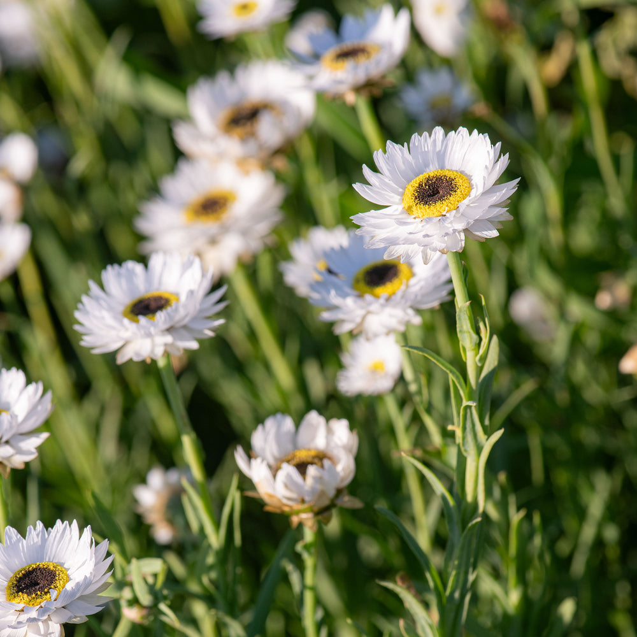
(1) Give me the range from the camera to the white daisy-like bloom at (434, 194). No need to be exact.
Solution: Roughly 27 centimeters.
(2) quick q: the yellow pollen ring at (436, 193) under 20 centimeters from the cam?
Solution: No.
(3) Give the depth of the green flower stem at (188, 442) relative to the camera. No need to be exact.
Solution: Roughly 30 centimeters.
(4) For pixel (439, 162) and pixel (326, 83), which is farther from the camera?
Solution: Pixel (326, 83).
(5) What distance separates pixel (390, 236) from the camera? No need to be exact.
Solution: Roughly 26 centimeters.
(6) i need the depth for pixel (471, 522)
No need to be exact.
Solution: Roughly 27 centimeters.
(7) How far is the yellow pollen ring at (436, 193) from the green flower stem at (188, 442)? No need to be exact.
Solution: Roughly 10 centimeters.
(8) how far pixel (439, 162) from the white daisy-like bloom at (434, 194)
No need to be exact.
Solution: Roughly 2 centimeters.
